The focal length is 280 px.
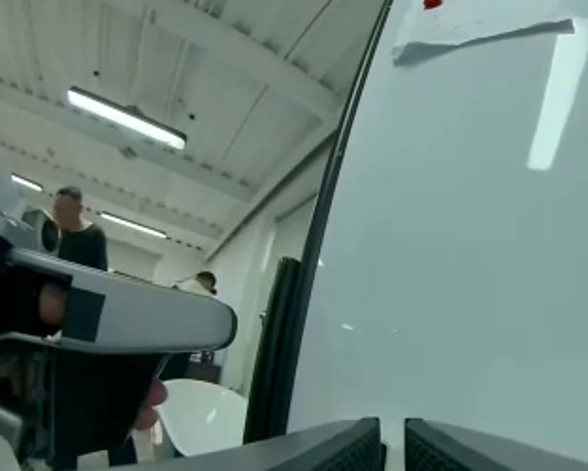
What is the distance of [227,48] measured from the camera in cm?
191.6

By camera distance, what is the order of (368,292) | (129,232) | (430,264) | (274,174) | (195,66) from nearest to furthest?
(430,264) < (368,292) < (195,66) < (274,174) < (129,232)

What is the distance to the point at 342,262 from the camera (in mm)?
223

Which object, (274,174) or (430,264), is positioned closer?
(430,264)

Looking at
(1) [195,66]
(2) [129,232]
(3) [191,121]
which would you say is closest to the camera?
(1) [195,66]

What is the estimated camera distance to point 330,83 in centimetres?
210.6

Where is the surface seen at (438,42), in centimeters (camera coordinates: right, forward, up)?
(13.6, 25.3, 21.4)

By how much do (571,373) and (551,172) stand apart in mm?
122

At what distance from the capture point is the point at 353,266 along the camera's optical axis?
0.213 meters

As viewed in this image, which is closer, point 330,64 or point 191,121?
point 330,64

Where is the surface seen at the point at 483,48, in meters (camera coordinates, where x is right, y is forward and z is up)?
(0.166, 0.214, 0.193)

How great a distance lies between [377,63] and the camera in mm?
333

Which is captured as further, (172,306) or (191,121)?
(191,121)

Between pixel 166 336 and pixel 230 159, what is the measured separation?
350.7 cm

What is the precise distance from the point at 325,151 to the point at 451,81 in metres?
2.466

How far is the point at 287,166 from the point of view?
10.177 ft

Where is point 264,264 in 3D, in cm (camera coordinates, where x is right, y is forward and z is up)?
(-39.0, 388.4, -38.0)

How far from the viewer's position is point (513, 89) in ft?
0.560

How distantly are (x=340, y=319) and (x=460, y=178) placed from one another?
5.32 inches

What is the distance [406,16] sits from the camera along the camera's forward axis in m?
0.353

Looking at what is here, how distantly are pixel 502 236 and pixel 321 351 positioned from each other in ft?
0.494

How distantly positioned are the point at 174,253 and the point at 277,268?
6.553 metres

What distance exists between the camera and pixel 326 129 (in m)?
2.332
